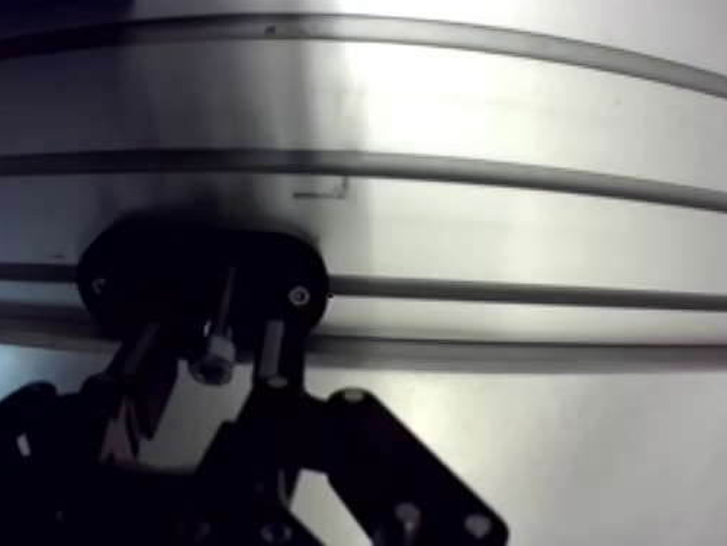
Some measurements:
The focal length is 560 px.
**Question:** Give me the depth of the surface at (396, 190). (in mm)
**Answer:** I'd say 206 millimeters.

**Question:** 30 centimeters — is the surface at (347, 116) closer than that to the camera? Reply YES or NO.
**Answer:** YES

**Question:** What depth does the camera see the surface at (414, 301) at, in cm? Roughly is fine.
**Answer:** The camera is 23 centimeters from the surface at (414, 301).

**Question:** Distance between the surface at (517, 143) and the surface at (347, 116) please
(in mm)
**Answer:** ~64 millimeters

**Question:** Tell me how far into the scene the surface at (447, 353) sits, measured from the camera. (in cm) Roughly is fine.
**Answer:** It's 23 centimeters away.

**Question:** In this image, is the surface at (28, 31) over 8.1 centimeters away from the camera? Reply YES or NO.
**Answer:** YES

